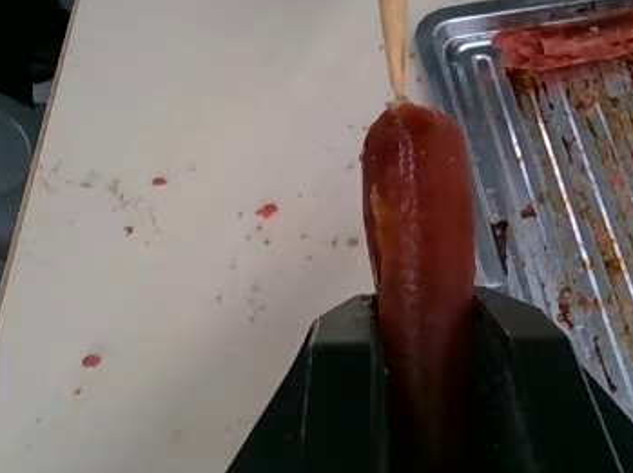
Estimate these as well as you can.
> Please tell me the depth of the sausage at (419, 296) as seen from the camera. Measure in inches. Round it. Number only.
3
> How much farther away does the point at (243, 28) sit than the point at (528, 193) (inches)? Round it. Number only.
2
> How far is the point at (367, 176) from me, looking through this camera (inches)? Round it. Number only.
4
